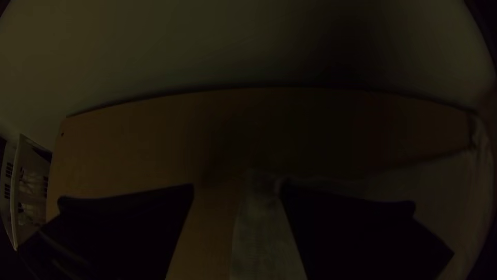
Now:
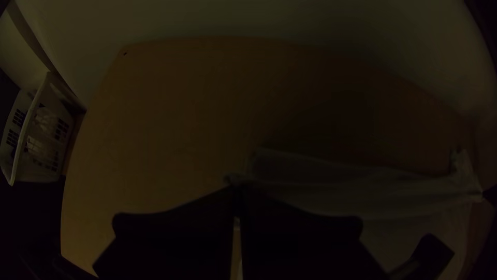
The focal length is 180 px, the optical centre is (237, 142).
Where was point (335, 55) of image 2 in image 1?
[350, 90]
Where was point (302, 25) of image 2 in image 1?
[287, 43]
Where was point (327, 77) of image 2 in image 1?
[340, 149]
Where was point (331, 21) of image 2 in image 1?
[339, 28]
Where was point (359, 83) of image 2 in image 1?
[389, 142]
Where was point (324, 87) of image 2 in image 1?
[334, 178]
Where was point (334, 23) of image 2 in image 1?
[346, 31]
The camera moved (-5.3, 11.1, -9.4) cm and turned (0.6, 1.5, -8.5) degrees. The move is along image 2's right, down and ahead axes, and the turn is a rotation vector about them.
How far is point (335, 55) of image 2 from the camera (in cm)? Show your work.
In image 1: (350, 90)
Lens distortion: too large to triangulate
Estimated depth ≈ 23.7 cm
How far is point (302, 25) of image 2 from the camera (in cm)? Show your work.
In image 1: (287, 43)
Lens distortion: too large to triangulate
Estimated depth ≈ 22.6 cm
